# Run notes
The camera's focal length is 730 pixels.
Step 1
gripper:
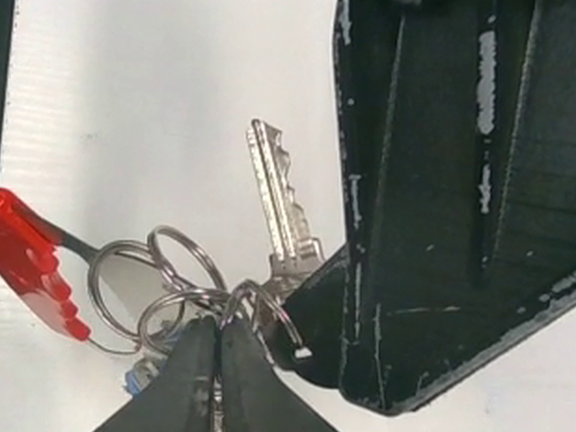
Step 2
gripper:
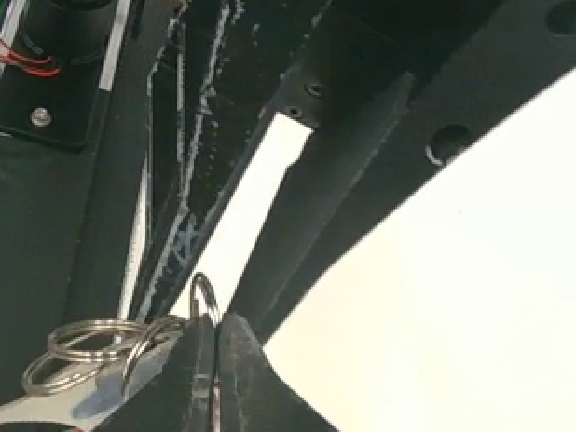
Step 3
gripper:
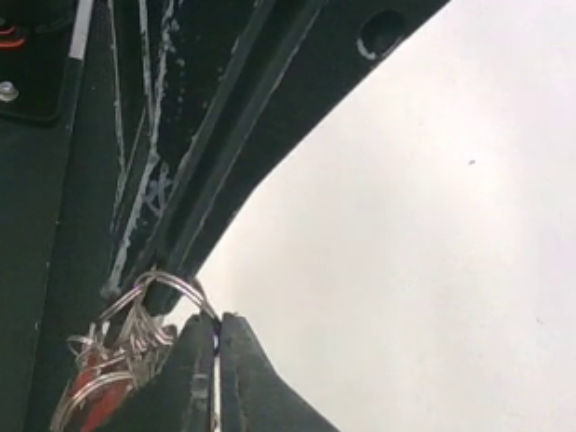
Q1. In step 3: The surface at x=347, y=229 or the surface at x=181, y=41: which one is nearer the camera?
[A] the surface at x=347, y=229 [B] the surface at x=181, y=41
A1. [B]

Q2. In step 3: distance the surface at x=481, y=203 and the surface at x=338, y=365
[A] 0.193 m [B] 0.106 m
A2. [A]

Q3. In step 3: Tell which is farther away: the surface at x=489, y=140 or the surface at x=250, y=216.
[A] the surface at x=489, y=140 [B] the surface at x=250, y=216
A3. [A]

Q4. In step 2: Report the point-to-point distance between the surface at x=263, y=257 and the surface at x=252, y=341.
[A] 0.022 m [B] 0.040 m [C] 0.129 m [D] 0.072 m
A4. [B]

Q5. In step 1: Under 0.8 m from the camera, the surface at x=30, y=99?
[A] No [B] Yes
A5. [B]

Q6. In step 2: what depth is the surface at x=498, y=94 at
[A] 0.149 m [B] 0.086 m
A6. [A]

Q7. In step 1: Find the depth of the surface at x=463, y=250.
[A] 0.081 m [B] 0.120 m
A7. [B]

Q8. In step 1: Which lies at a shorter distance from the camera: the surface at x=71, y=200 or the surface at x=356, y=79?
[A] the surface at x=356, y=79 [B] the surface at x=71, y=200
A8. [A]

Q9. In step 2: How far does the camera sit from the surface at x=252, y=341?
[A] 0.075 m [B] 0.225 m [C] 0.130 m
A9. [C]

